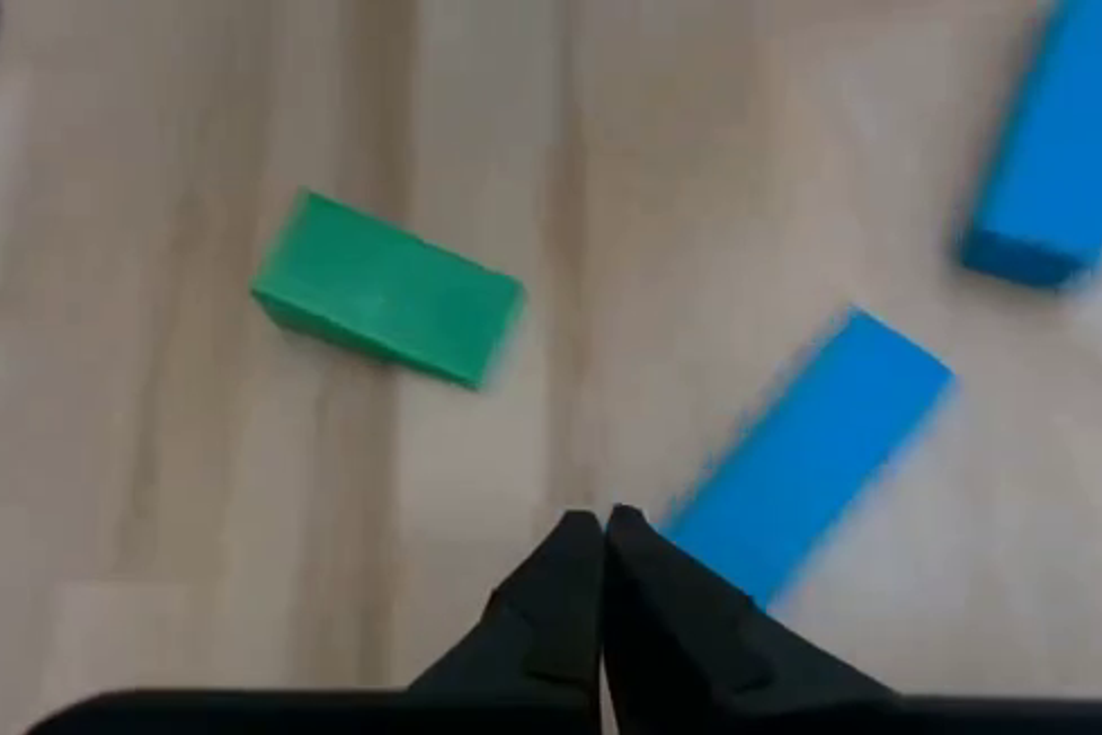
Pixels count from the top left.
Q: Which border of the image, left or right, is farther from the blue block at <1060, 179>?
A: left
Q: If tape were laid horizontally from the left edge of the picture, which would it reach only using more tape, the blue block at <1060, 179> or the green block at <359, 285>?
A: the blue block
